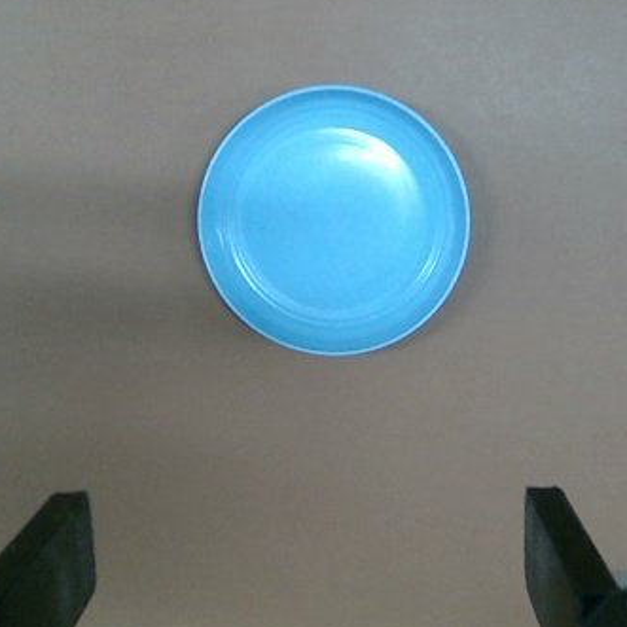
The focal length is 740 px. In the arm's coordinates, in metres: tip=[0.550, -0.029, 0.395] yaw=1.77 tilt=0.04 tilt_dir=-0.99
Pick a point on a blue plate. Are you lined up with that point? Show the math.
Blue plate: pixel (334, 220)
Spot straight below the gripper: (360, 243)
Offset right in the picture ≈ -0.019 m
Offset up in the picture ≈ 0.017 m
Picture right, in the arm's axes = (cos(yaw), sin(yaw)) = (cos(1.77), sin(1.77)) = (-0.198, 0.980)
Picture up, in the arm's axes = (-sin(yaw), cos(yaw)) = (-0.980, -0.198)
Move = offset right · picture right + offset up · picture up = -0.019 · (-0.198, 0.980) + 0.017 · (-0.980, -0.198) = (-0.013, -0.022) m
Goal = tip + move = (0.550, -0.029) + (-0.013, -0.022) = (0.537, -0.051) m
Length of the move = √((-0.013)² + (-0.022)²) = 0.026 m
Lined up (within 0.02 m)? 0.026 ≥ 0.02, so no
